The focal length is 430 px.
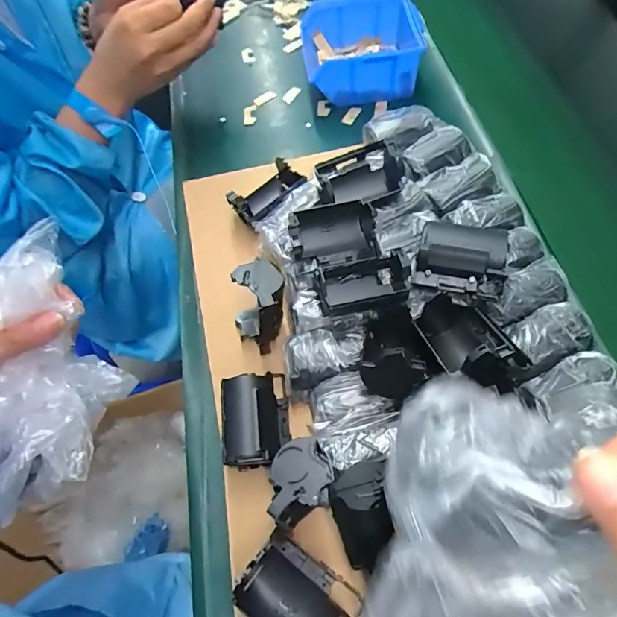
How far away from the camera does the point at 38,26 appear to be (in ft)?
1.757

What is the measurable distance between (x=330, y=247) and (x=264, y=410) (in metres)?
0.145

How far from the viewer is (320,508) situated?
31.4 centimetres

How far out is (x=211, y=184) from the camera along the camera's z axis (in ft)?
1.556

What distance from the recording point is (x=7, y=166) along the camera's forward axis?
46.7 cm

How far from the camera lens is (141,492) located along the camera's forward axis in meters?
0.902

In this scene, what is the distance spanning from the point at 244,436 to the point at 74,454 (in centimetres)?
10.7

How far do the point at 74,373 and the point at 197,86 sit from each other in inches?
18.56

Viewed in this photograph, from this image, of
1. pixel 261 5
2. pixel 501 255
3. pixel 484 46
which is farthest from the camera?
pixel 484 46

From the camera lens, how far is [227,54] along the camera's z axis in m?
0.593

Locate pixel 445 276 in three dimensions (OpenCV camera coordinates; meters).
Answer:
(0.107, -0.025, 0.334)

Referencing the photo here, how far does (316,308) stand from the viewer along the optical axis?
0.348 m

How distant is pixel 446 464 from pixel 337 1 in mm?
575

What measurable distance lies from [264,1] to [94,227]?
445 millimetres

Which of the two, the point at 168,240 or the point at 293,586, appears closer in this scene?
the point at 293,586

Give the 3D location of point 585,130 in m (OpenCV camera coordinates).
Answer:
(0.569, -0.365, 0.879)

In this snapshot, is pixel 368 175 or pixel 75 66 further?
pixel 75 66

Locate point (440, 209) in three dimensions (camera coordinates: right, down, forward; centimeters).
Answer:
(12.0, -9.0, 39.2)

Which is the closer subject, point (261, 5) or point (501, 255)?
point (501, 255)

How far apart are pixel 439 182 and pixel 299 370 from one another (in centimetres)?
22.3

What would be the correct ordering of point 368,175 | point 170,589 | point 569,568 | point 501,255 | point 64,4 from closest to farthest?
point 569,568 → point 501,255 → point 368,175 → point 170,589 → point 64,4

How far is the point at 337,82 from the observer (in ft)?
1.639

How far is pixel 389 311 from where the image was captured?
1.087 ft
